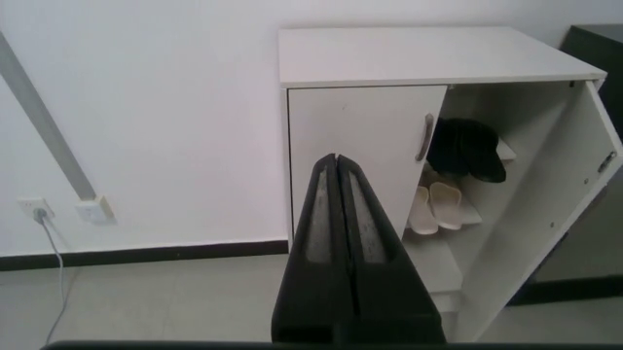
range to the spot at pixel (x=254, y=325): 101 centimetres
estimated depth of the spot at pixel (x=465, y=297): 96 centimetres
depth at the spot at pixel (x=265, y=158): 91 centimetres
